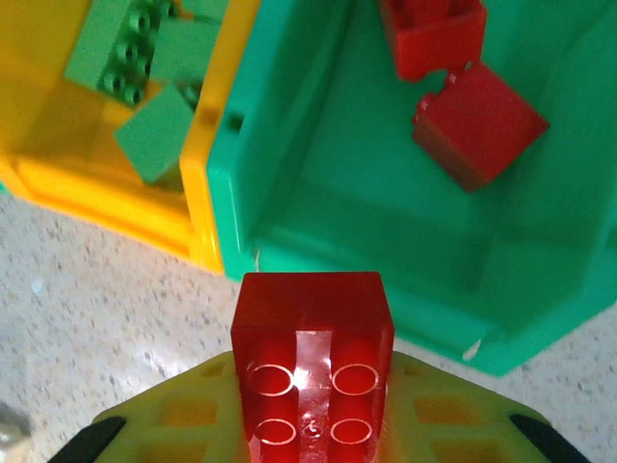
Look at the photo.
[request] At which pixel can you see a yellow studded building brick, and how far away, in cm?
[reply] not found
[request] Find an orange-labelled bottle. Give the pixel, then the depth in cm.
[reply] not in this picture
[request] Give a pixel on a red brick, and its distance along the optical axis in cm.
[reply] column 313, row 323, 7.5cm
